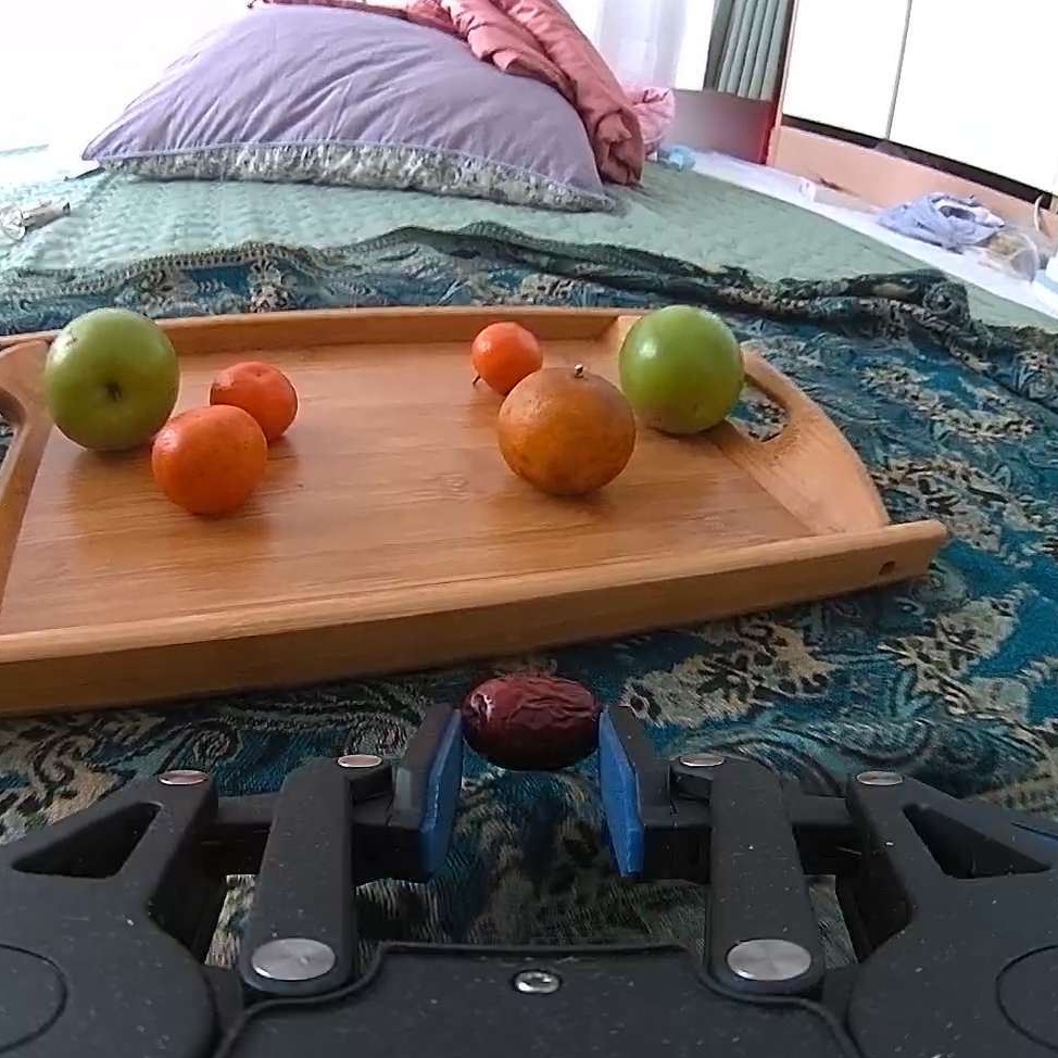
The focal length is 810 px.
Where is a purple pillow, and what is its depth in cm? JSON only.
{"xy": [356, 103], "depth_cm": 86.9}
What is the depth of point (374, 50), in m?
0.900
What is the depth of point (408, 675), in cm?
22.9
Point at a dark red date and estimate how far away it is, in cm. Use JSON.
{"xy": [530, 722], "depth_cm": 14.2}
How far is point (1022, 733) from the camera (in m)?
0.223
